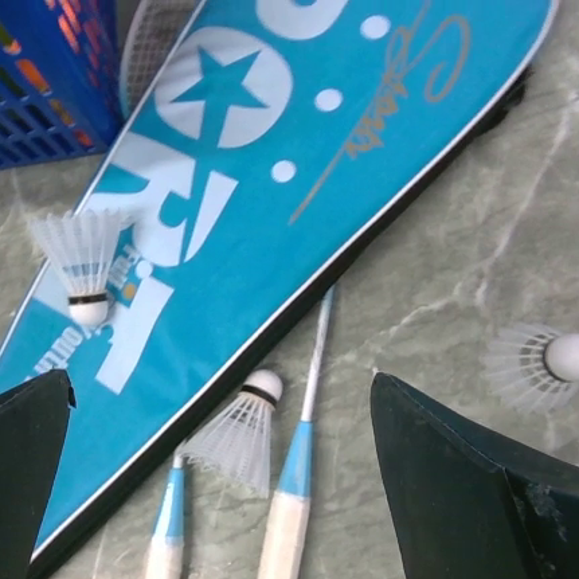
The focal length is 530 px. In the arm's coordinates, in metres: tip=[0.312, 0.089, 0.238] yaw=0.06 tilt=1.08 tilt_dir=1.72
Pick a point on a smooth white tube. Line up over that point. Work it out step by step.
Smooth white tube: at (289, 511)
Where the gripper would land: (287, 407)
Error right in the picture: about 0.002 m
Error up in the picture: about -0.065 m
Picture right, in the arm's axes = (cos(yaw), sin(yaw)) = (cos(0.06), sin(0.06)) = (0.998, 0.060)
Picture up, in the arm's axes = (-sin(yaw), cos(yaw)) = (-0.060, 0.998)
Move = error right * picture right + error up * picture up = 0.002 * (0.998, 0.060) + (-0.065) * (-0.060, 0.998) = (0.006, -0.065) m
Target = tip + move = (0.312, 0.089) + (0.006, -0.065) = (0.318, 0.024) m
Length of the move = sqrt(0.006^2 + (-0.065)^2) = 0.065 m
Lined up already (within 0.02 m)? 0.065 >= 0.02, so no
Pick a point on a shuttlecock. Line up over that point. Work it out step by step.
Shuttlecock: at (538, 366)
Where the gripper would land: (287, 407)
Error right in the picture: about 0.167 m
Error up in the picture: about 0.026 m
Picture right, in the arm's axes = (cos(yaw), sin(yaw)) = (cos(0.06), sin(0.06)) = (0.998, 0.060)
Picture up, in the arm's axes = (-sin(yaw), cos(yaw)) = (-0.060, 0.998)
Move = error right * picture right + error up * picture up = 0.167 * (0.998, 0.060) + 0.026 * (-0.060, 0.998) = (0.165, 0.036) m
Target = tip + move = (0.312, 0.089) + (0.165, 0.036) = (0.477, 0.125) m
Length of the move = sqrt(0.165^2 + 0.036^2) = 0.169 m
Lined up already (within 0.02 m)? 0.169 >= 0.02, so no
